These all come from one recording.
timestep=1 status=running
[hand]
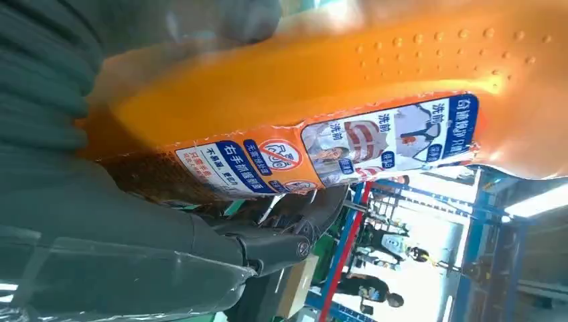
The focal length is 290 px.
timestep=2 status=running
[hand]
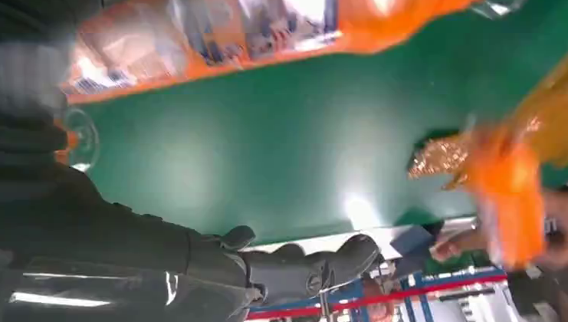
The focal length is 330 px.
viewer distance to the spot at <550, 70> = 0.36 metres
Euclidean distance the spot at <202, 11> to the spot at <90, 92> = 0.08 metres
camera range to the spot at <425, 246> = 0.99 metres
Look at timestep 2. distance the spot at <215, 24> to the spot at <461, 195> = 0.70 metres
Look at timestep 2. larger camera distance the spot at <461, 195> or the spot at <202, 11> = the spot at <461, 195>
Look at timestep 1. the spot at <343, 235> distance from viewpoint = 2.42 metres
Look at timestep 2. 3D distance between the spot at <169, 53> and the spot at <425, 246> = 1.00 metres
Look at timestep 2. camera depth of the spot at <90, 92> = 0.20 metres
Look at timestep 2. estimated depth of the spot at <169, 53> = 0.18 metres
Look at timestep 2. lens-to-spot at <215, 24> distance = 0.18 metres
